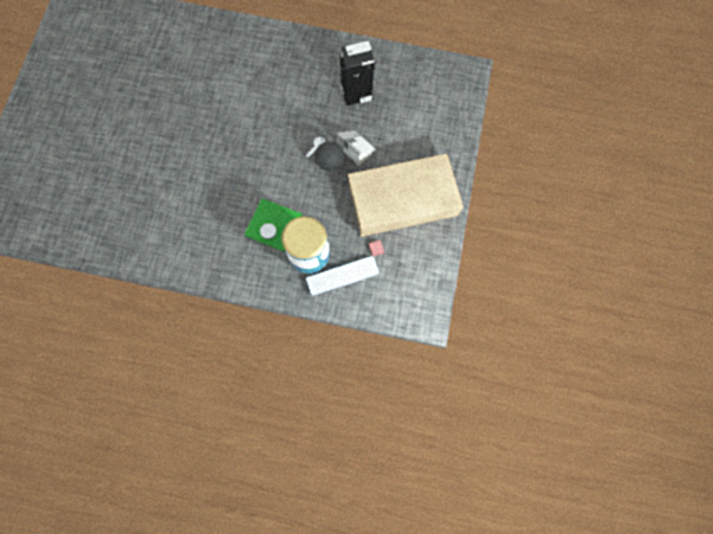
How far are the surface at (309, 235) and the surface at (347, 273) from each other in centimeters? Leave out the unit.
12
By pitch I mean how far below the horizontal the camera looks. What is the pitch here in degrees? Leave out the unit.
76
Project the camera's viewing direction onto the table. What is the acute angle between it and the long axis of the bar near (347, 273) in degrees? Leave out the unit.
68
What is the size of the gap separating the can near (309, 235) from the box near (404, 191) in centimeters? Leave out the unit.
7
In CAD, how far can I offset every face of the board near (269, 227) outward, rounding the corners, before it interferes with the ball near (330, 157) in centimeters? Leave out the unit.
9
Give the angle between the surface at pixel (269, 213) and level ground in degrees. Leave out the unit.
0
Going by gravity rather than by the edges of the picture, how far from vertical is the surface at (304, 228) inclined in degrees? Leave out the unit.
90
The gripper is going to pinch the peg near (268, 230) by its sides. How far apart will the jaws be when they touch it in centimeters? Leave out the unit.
3
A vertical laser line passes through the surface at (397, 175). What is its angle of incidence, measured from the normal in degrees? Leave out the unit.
0
